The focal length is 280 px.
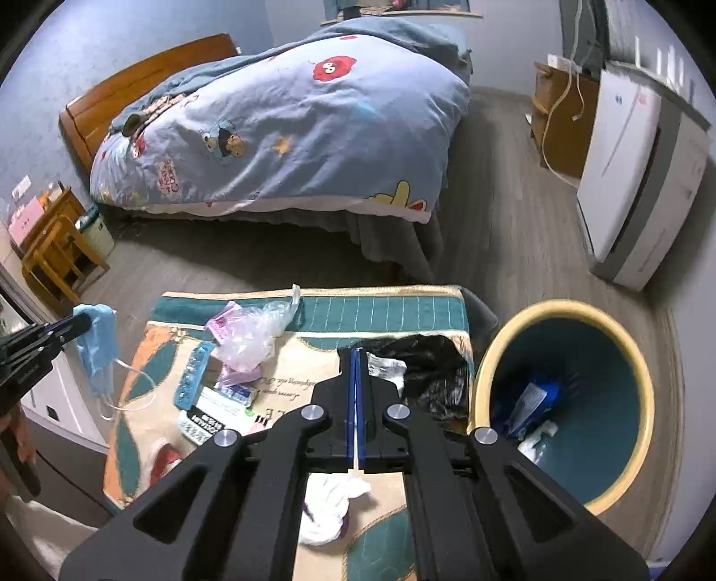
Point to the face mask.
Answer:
(101, 342)

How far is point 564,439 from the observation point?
0.319 m

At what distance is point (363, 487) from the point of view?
19.5 centimetres

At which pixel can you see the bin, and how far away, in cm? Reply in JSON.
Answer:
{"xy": [492, 358], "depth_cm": 25.0}

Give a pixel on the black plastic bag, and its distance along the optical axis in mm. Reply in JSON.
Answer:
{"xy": [430, 371], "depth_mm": 260}

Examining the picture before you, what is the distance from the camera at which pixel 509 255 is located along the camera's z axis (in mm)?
671

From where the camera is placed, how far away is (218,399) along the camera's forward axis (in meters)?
0.285

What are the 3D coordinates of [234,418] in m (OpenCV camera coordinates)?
(-0.136, 0.143, 0.268)

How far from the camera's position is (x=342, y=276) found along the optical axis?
0.707 m

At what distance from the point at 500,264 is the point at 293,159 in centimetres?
56.6

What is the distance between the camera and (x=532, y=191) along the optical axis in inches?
33.39

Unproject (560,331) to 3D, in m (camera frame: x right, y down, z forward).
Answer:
(0.268, 0.051, 0.283)

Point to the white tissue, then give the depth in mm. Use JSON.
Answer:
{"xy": [329, 505], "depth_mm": 179}

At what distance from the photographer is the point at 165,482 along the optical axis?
43 mm

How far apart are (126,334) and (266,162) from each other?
77.9 centimetres

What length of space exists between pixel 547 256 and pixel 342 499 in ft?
2.571

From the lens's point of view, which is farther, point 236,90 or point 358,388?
point 236,90

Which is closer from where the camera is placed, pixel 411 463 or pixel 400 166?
pixel 411 463

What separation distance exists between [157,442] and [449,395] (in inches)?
14.51

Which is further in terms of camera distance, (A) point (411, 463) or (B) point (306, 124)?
(B) point (306, 124)

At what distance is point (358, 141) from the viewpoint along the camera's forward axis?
1.104 feet

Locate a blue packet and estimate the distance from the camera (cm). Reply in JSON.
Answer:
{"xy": [533, 400], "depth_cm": 33.4}

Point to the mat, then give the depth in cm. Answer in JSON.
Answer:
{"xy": [403, 309], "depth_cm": 34.0}
